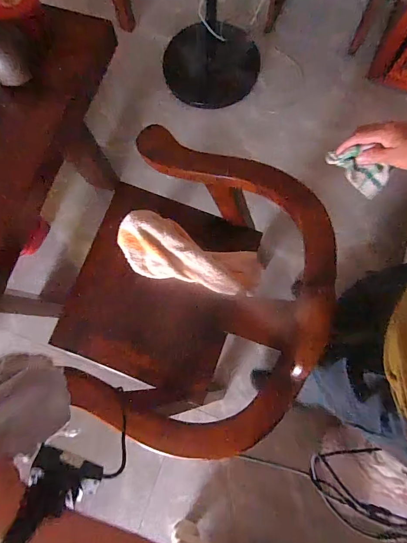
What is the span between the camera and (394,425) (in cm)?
46.3

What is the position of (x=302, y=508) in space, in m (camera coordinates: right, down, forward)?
(0.354, 0.857, 1.292)

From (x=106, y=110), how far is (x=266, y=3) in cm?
94.1

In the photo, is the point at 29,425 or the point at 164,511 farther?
the point at 164,511

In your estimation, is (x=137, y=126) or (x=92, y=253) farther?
(x=137, y=126)

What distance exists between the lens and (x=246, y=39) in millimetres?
1655

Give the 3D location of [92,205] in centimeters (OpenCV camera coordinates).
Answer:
(-48.0, -28.2, 142.4)

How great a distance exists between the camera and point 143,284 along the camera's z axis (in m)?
0.999

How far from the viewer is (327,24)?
1607 millimetres

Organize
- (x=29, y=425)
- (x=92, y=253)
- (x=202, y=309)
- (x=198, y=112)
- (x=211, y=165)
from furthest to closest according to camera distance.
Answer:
(x=198, y=112) → (x=202, y=309) → (x=92, y=253) → (x=211, y=165) → (x=29, y=425)

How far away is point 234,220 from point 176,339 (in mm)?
378

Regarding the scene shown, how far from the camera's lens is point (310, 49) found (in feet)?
5.411

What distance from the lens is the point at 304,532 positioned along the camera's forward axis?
4.051 feet

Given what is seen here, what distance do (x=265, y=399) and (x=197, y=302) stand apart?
1.601 feet

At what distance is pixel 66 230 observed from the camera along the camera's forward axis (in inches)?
54.96

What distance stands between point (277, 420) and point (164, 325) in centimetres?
49.9

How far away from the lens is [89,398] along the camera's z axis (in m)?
0.625

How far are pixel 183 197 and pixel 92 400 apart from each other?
1.054 m

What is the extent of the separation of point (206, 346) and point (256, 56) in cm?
150.9

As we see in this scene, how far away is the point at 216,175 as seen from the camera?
66.7cm

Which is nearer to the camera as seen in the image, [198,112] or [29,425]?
[29,425]

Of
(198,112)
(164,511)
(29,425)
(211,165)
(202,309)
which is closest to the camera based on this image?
(29,425)

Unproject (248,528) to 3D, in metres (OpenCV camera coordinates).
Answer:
(0.152, 0.892, 1.232)
